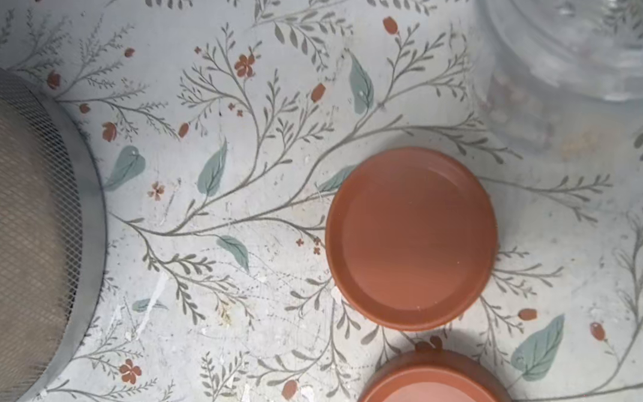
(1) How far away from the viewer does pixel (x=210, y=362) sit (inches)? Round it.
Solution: I'd estimate 9 inches.
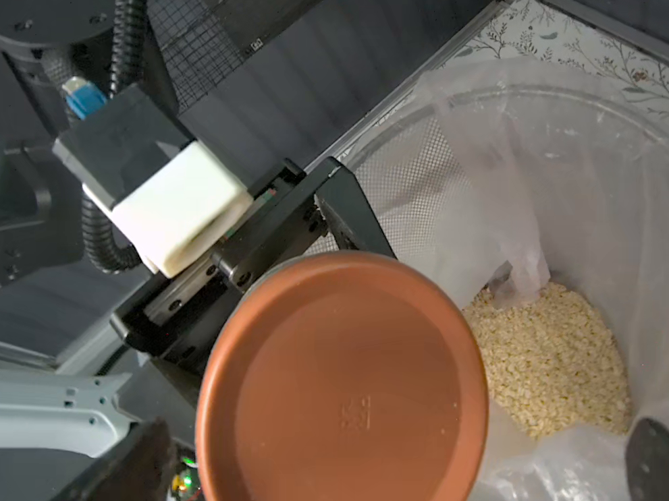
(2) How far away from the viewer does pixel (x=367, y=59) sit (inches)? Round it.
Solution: I'd estimate 29 inches.
